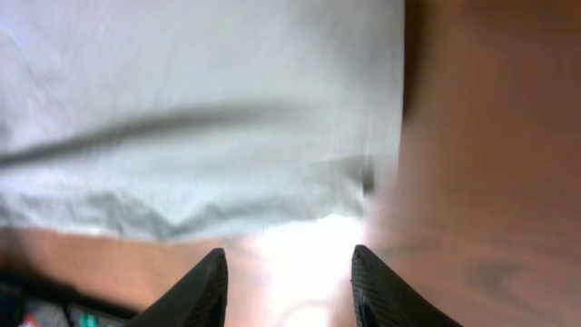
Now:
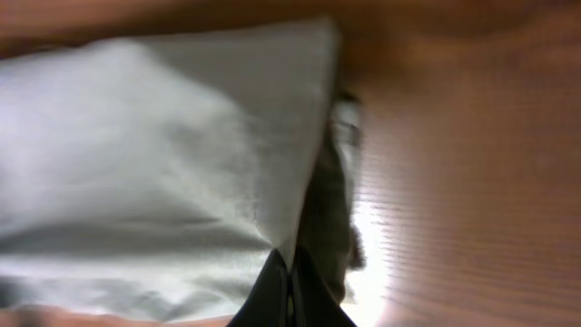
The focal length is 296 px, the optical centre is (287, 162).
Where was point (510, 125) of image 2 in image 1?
[538, 66]
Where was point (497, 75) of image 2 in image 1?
[540, 14]
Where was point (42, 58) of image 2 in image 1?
out of view
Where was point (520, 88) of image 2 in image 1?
[558, 29]
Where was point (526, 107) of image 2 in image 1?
[557, 49]
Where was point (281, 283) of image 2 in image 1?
on the gripper
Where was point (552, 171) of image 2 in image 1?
[563, 112]
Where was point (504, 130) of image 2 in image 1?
[531, 70]
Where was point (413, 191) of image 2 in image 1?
[434, 123]
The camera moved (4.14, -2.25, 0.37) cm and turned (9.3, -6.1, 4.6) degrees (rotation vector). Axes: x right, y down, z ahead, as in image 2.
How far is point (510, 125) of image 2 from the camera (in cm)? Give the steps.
Match in image 1: (538, 66)
Lens distortion: small
Corrected for the turn = (538, 66) rotated by (-9.3, 6.1, -4.6) degrees = (576, 88)
Disparity in x = 576 - 510 = 66 px
Pixels from centre = 576 - 287 = 289 px
Depth = (focal length × move right - pixels from centre × move ahead) / disparity = (296 × 4.14 - 289 × 0.37) / 66 = (1225.44 - 106.93) / 66 = 1118.51 / 66 = 16.9 cm
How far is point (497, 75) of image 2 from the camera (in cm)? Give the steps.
Match in image 1: (540, 14)
Lens distortion: small
Corrected for the turn = (540, 14) rotated by (-9.3, 6.1, -4.6) degrees = (566, 38)
Disparity in x = 566 - 497 = 69 px
Pixels from centre = 566 - 287 = 279 px
Depth = (focal length × move right - pixels from centre × move ahead) / disparity = (296 × 4.14 - 279 × 0.37) / 69 = (1225.44 - 103.23) / 69 = 1122.21 / 69 = 16.3 cm
